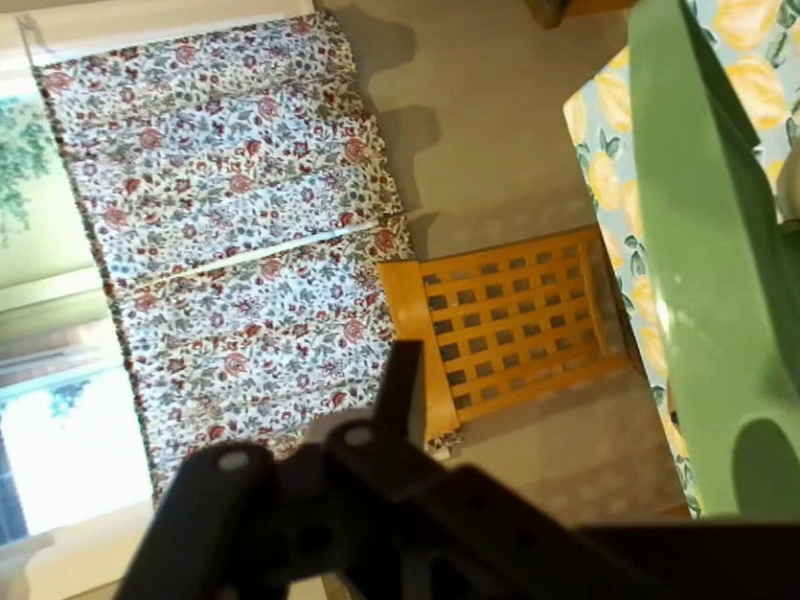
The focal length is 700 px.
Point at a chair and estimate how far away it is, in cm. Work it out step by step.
Location: (417, 306)
Edges: (488, 249), (530, 400)
Apparent size = √((530 − 488)² + (400 − 249)²) = 157 px
Actual size ≈ 37.4 cm
Distance from the camera = focal length × actual size ÷ apparent size = 700 × 37.4 ÷ 157 = 166.8 cm
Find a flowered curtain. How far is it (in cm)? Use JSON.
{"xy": [240, 250], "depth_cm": 165.3}
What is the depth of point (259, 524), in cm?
10.5
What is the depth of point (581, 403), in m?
1.867
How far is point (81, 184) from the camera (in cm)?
157.1
